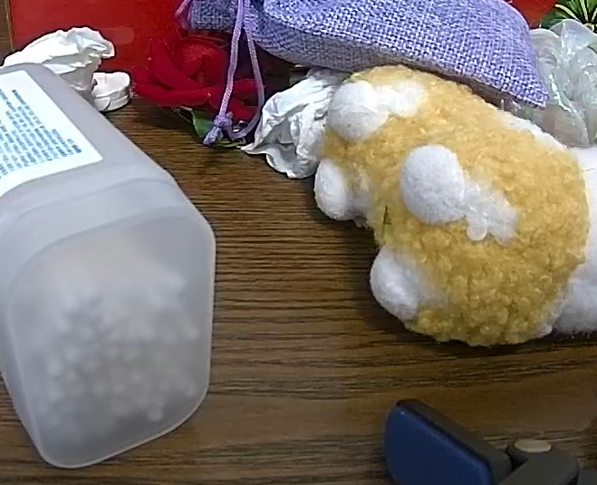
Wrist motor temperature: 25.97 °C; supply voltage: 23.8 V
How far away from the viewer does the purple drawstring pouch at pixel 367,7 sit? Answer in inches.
The purple drawstring pouch at pixel 367,7 sits about 8.3 in away.

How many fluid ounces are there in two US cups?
Two US cups equal 16 US fluid ounces.

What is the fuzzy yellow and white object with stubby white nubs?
A plush toy

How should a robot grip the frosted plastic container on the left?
Gently, by its sides, without squeezing hard

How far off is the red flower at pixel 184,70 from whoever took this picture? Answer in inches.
The camera is 10.0 in from the red flower at pixel 184,70.

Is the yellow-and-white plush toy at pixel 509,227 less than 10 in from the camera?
yes

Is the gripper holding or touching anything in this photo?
No, nothing can be seen being held or touched by the gripper.

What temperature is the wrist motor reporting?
25.97 °C

